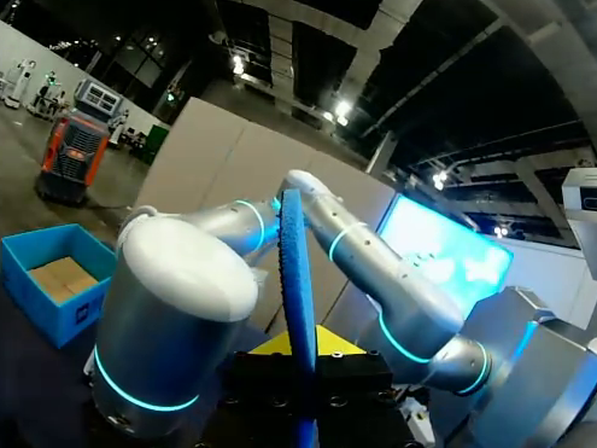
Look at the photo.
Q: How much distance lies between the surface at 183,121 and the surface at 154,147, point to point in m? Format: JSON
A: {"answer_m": 3.94}
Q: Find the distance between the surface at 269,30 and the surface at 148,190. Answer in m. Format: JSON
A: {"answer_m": 4.58}
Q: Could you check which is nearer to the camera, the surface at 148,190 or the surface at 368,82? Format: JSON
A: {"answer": "surface at 148,190"}
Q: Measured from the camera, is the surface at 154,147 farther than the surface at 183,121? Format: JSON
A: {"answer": true}
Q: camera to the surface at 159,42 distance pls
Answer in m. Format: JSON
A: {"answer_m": 5.05}
